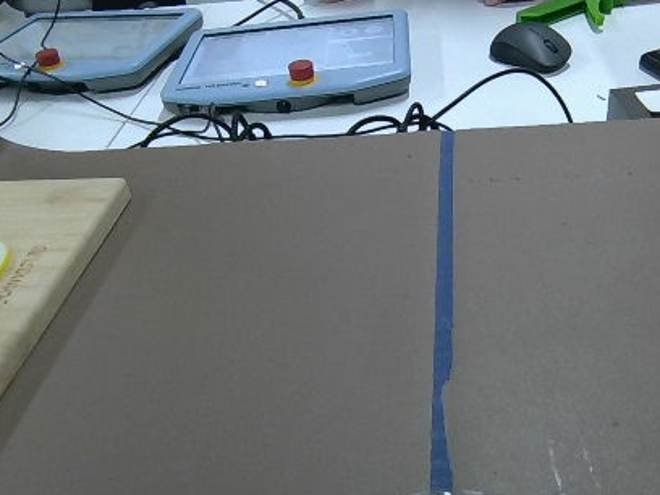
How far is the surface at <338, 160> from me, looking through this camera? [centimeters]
57.1cm
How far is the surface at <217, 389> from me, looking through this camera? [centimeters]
39.3cm
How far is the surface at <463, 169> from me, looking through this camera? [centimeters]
53.8cm
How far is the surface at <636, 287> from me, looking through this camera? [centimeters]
41.1cm
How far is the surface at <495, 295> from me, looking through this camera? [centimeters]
42.2cm
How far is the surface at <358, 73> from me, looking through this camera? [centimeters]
87.7cm
